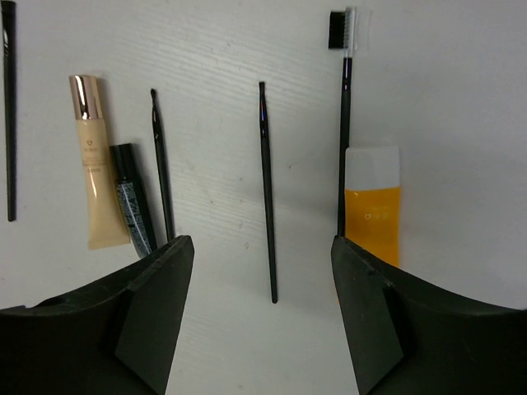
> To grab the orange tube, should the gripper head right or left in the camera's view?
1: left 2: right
2
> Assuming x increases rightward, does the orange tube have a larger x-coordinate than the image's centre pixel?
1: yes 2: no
1
